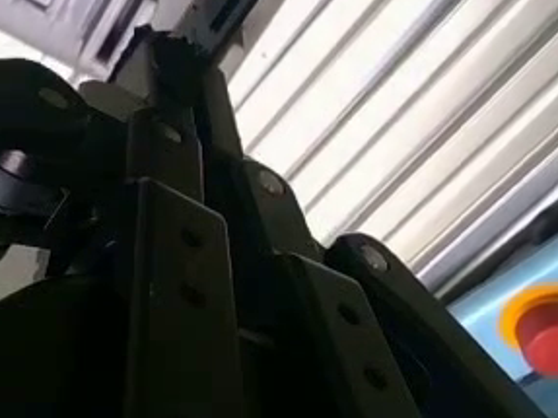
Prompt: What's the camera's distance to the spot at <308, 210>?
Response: about 351 millimetres

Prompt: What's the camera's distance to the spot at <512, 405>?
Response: about 102 millimetres

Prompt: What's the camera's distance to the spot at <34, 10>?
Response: about 274 millimetres

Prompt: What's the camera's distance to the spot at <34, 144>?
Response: about 97 millimetres

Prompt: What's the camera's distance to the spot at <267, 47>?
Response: about 304 millimetres

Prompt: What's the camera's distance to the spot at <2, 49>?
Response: about 291 millimetres

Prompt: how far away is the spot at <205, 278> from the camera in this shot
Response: about 87 millimetres

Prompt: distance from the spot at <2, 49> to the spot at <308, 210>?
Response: about 150 millimetres

